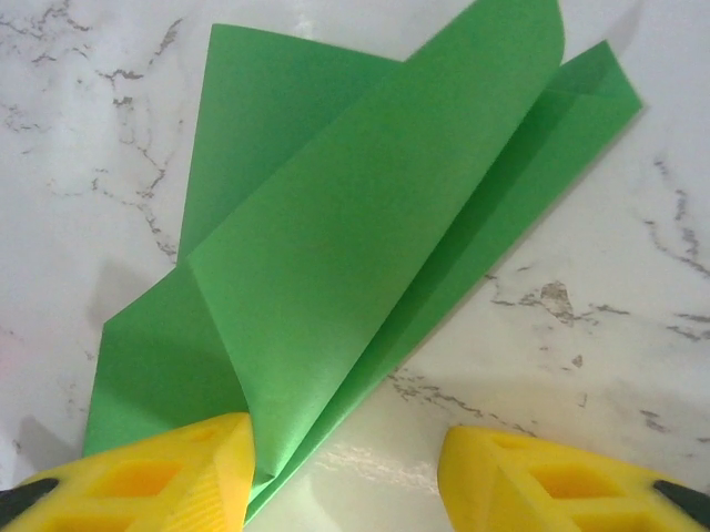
Relative to the camera, the surface at (x=205, y=441) sits at a depth of 7.7 cm.
The distance between the camera and the surface at (x=162, y=426) comes out to 10.6 cm.
From the lens, the surface at (x=467, y=106) is about 6.9 cm away.
The surface at (x=376, y=104) sits 7.5 cm from the camera.
The image puts the surface at (x=668, y=297) at a depth of 7.2 cm.
